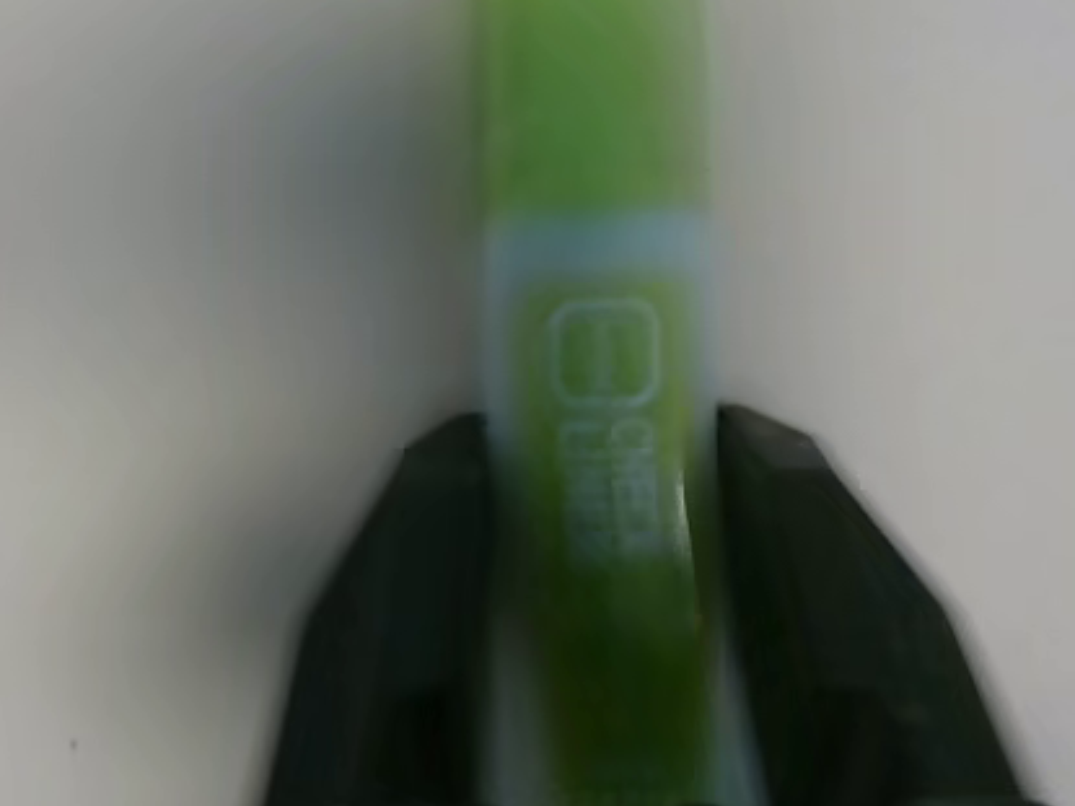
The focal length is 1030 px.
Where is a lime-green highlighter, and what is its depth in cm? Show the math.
Position in the image: (594, 89)
Edge pixels: (487, 385), (705, 380)
Size in the image = √((705 - 487)² + (385 - 380)²) = 218 px
True size ≈ 2.3 cm
Distance = focal length × true size / size in the image = 1030 × 2.3 / 218 = 10.9 cm
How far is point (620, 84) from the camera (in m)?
0.107
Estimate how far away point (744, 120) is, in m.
0.120
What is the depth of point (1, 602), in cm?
12.0
